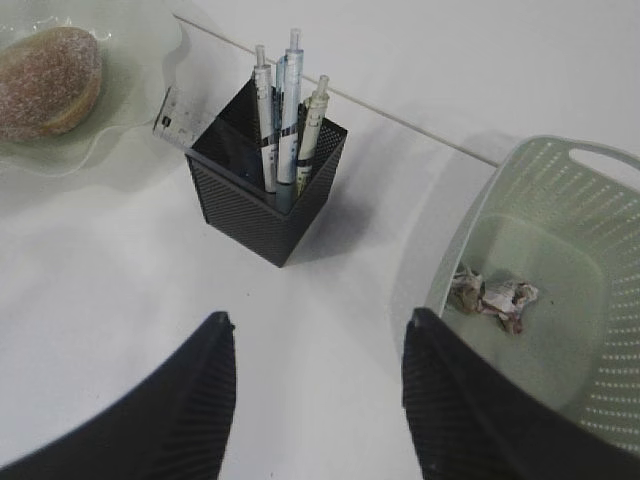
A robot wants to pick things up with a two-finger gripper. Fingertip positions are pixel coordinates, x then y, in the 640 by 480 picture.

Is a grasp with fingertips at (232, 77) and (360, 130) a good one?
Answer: Yes

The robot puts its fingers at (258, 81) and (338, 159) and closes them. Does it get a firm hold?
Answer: No

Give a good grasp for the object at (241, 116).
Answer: [[222, 103], [334, 181]]

